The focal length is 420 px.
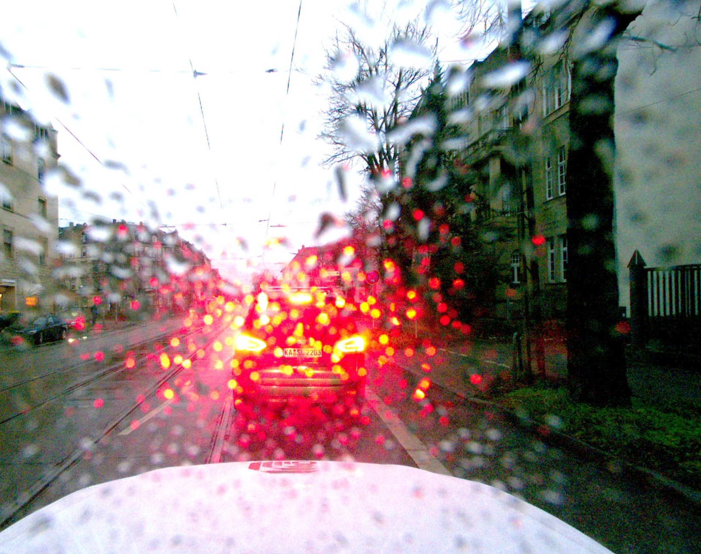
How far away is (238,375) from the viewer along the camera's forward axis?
5.09 m

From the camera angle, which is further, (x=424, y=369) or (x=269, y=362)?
(x=424, y=369)

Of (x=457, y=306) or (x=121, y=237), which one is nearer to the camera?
(x=457, y=306)

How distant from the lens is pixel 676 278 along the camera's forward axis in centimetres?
988

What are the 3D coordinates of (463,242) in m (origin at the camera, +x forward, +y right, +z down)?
(22.99, 5.54, -1.66)

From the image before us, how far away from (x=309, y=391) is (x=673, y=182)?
20801mm

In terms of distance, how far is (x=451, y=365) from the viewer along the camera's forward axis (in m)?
10.7

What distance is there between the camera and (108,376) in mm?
8623

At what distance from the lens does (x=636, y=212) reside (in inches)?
776

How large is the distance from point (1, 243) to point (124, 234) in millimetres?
27720

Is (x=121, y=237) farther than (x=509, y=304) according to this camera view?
Yes

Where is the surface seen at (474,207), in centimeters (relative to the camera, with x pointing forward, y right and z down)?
(2559, 668, -381)

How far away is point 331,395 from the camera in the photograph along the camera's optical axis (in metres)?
5.21

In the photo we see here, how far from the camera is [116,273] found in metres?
52.0

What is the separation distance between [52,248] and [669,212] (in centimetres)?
4112

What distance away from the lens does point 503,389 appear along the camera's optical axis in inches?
290

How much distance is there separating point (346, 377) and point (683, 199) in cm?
2060

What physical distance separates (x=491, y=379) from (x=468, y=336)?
9007 millimetres

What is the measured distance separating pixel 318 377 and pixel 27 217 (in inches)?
1385

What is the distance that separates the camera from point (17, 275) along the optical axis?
27.3 meters

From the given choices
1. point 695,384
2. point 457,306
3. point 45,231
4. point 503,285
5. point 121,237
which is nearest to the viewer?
point 695,384

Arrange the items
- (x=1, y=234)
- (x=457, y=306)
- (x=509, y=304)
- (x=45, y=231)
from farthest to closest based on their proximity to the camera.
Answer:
(x=45, y=231)
(x=1, y=234)
(x=509, y=304)
(x=457, y=306)

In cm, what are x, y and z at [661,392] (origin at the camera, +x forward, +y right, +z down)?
(723, 461, 177)
